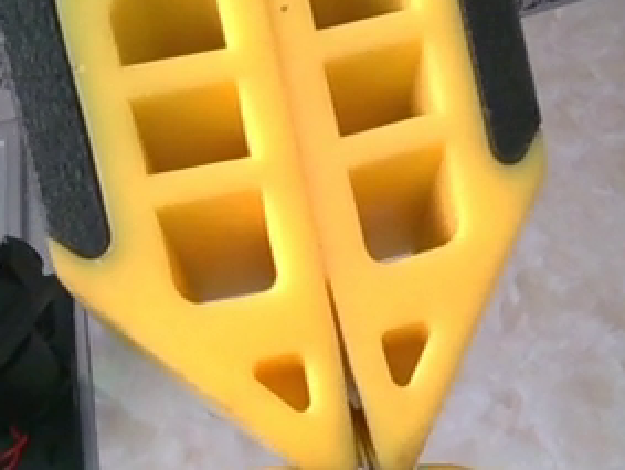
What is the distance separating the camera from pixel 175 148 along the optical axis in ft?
0.31

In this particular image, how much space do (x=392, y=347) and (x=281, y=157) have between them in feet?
0.07

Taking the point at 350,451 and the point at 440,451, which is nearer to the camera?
the point at 350,451

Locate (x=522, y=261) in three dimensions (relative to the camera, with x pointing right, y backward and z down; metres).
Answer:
(0.151, -0.619, 0.019)

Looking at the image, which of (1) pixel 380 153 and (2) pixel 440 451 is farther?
(2) pixel 440 451

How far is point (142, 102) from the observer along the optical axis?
0.282ft

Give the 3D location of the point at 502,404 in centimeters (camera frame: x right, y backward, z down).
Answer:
(12.0, -55.1, 10.7)

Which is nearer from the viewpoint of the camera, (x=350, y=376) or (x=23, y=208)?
(x=350, y=376)

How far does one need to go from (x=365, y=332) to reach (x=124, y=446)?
52.4 centimetres

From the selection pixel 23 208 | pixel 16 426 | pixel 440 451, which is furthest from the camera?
pixel 23 208

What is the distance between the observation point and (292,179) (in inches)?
3.41

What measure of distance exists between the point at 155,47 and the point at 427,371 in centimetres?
4.5

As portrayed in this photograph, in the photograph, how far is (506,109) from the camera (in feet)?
0.29

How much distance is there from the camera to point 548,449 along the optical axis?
1.724ft

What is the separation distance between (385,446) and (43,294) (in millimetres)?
490

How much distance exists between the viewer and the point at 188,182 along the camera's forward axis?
8.6cm

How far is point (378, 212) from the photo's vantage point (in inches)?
3.83

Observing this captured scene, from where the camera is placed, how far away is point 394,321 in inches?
3.47

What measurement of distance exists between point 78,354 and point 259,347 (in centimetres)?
57.7

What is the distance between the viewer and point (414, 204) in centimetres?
9.8

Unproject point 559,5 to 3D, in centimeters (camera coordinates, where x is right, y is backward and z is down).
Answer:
(23.8, -81.1, -22.1)

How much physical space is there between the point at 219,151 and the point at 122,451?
1.694 ft

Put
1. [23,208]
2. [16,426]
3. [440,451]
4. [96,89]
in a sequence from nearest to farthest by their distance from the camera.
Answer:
[96,89] → [440,451] → [16,426] → [23,208]
